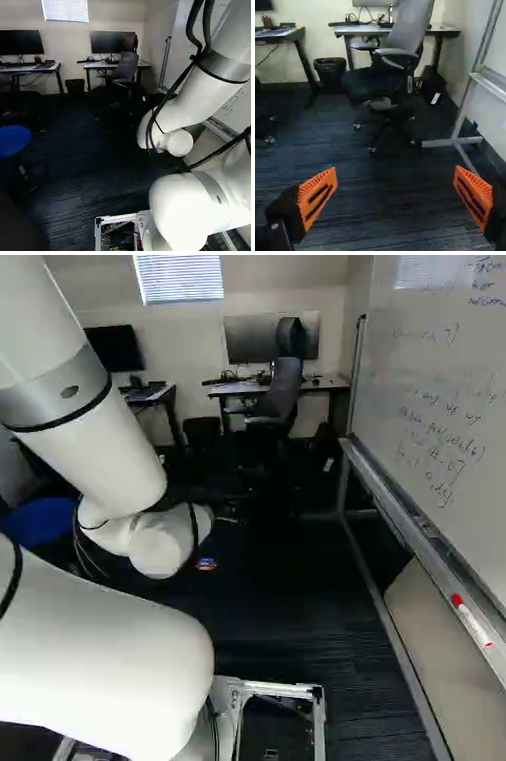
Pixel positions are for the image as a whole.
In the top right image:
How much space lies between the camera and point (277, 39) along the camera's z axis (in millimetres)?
1489

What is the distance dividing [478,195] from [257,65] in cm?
274.2

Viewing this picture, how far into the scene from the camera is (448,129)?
58.79 inches

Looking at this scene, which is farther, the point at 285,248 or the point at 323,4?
the point at 323,4

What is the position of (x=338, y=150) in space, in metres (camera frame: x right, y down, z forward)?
(-0.352, 0.214, 1.331)

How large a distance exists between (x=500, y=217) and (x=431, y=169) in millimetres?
1099

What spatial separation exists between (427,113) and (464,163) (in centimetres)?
75.0

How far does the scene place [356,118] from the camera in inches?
66.53

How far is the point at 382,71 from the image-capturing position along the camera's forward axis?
1275 millimetres

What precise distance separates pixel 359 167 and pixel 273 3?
1955 mm

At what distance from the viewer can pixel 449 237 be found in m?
0.777

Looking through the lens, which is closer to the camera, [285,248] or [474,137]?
[285,248]

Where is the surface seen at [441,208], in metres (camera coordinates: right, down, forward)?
(0.379, 0.514, 0.901)

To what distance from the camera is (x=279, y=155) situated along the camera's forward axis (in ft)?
4.318

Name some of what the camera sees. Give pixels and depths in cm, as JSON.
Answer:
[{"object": "black bin", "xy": [329, 72], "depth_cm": 200.4}, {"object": "grey office chair", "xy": [412, 26], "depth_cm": 98.6}]

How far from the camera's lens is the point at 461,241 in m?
0.754

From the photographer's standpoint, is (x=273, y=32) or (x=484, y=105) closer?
(x=484, y=105)

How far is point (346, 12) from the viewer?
184.7cm
